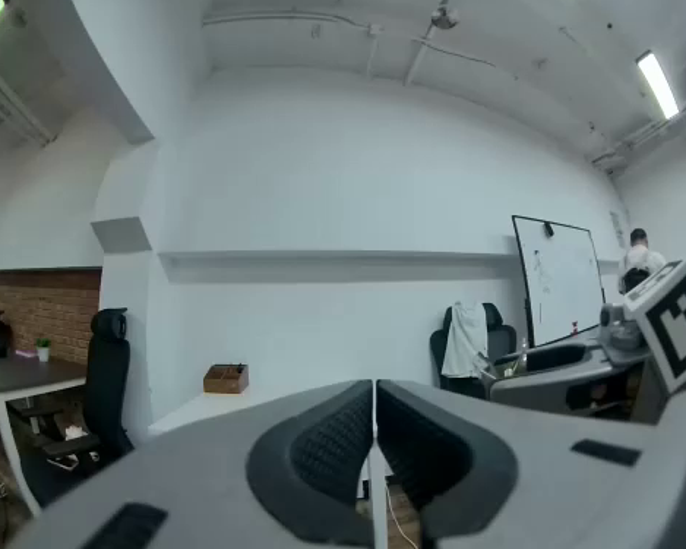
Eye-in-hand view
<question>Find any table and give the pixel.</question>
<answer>(199, 406)</answer>
